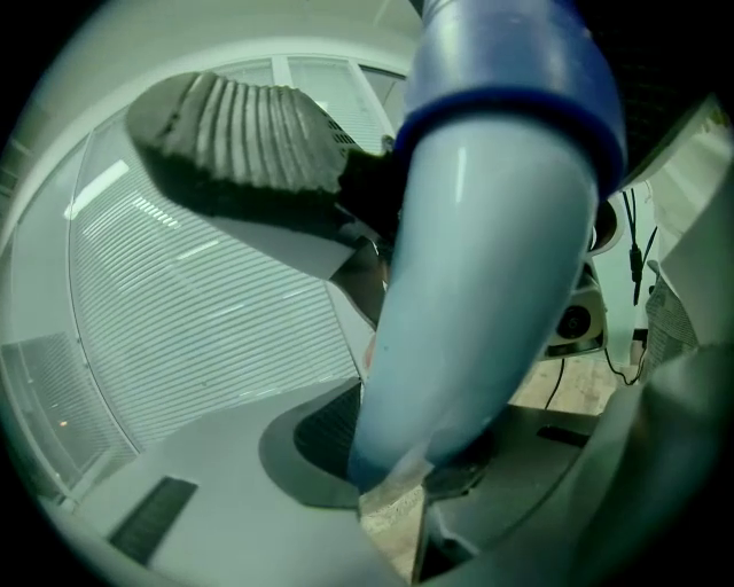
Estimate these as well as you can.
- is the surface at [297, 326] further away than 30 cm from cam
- yes
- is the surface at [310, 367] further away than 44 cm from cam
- yes
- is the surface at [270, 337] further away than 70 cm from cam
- no
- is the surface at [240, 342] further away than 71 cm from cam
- no
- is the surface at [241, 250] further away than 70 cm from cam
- no
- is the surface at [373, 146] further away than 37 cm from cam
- yes
